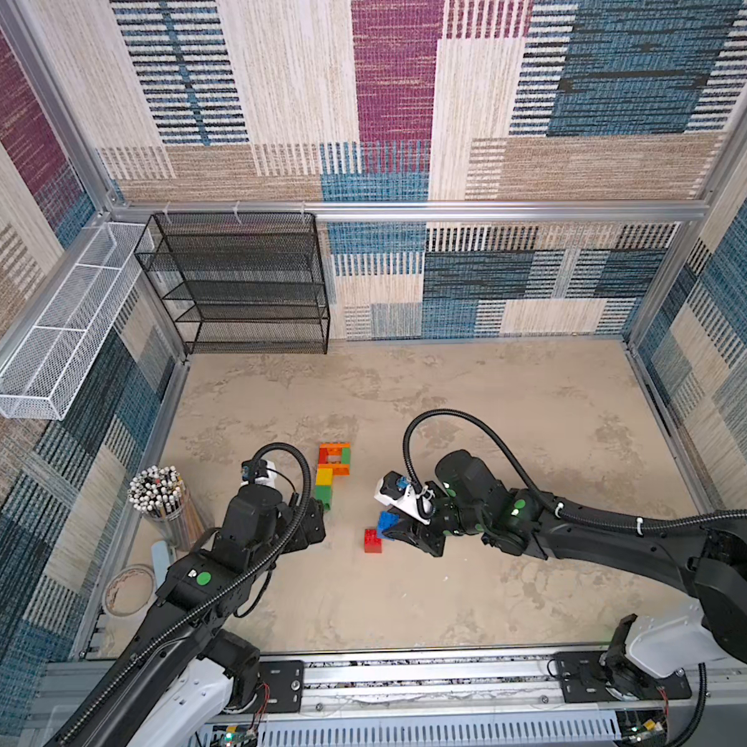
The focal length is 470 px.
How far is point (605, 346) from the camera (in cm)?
122.2
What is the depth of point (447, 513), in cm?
69.6
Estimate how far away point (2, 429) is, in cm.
69.8
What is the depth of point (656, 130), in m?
0.870
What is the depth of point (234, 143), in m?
0.869
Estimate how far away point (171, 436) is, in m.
1.071
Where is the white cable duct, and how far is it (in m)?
(603, 731), 0.712 m
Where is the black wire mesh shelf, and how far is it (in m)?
(231, 282), 1.120 m
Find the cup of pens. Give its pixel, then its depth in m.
(160, 492), 0.767 m
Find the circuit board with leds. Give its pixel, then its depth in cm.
(639, 727), 72.3 cm
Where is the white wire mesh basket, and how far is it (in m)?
(42, 378), 0.716 m
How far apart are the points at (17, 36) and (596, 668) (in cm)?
132.3
